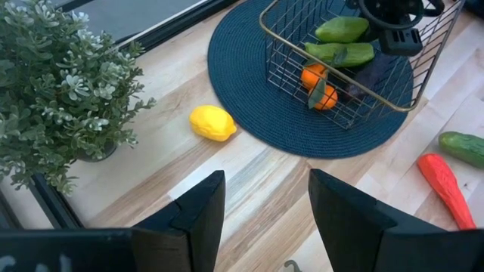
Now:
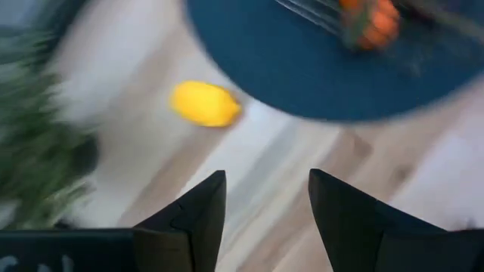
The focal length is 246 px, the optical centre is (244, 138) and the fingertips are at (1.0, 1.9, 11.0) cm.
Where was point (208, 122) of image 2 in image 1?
[214, 133]
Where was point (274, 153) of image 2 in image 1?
[252, 167]
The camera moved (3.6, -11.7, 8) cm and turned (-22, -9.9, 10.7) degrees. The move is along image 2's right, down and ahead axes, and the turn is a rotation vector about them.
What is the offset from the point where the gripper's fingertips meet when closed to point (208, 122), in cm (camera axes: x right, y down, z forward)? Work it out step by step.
Same point in image 1: (214, 133)
Lens distortion: small
With the camera's turn undone = (214, 133) rotated by (22, 9.9, -10.7) degrees = (246, 36)
Disparity in y = 36 - 122 = -86 px
Pixels from centre = 36 - 138 = -102 px
Depth = (focal length * move down - pixels from centre * move ahead) / disparity = (246 * (-11.7) - (-102) * 8) / (-86) = (-2878.2 - (-816)) / (-86) = -2062.2 / (-86) = 24.0 cm
Right of the camera = (x - centre x) * depth / focal length = (208 - 244) * 24.0 / 246 = -3.5 cm
Down from the camera = (y - centre y) * depth / focal length = (122 - 138) * 24.0 / 246 = -1.6 cm
Offset = (right, down, depth) - fingertips = (-3.5, -1.6, 24.0) - (1.0, 1.9, 11.0) = (-4.5, -3.5, 13.0) cm
Between the fingers? no
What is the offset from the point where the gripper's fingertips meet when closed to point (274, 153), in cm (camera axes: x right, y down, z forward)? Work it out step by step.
Same point in image 1: (252, 167)
Lens distortion: small
With the camera's turn undone = (252, 167) rotated by (22, 9.9, -10.7) degrees = (293, 64)
Disparity in y = 64 - 153 = -89 px
Pixels from centre = 64 - 138 = -74 px
Depth = (focal length * move down - pixels from centre * move ahead) / disparity = (246 * (-11.7) - (-74) * 8) / (-89) = (-2878.2 - (-592)) / (-89) = -2286.2 / (-89) = 25.7 cm
Right of the camera = (x - centre x) * depth / focal length = (274 - 244) * 25.7 / 246 = 3.1 cm
Down from the camera = (y - centre y) * depth / focal length = (153 - 138) * 25.7 / 246 = 1.6 cm
Offset = (right, down, depth) - fingertips = (3.1, 1.6, 25.7) - (1.0, 1.9, 11.0) = (2.1, -0.3, 14.7) cm
Between the fingers? no
